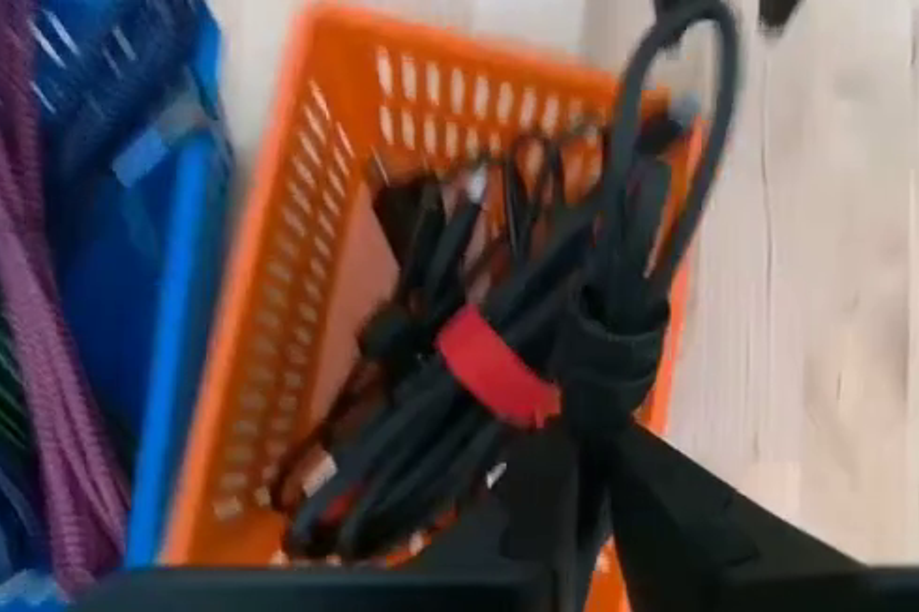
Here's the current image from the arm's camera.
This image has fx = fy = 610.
Sideways, where's the blue basket at (134, 320) compared to the fingertips?
left: 5.1 inches

What distance lies between the orange basket at (406, 92) and the tips of the gripper?
5.0 inches

How far ahead, along the approach direction, is the blue basket at (134, 320) from the gripper fingers?
2.8 inches

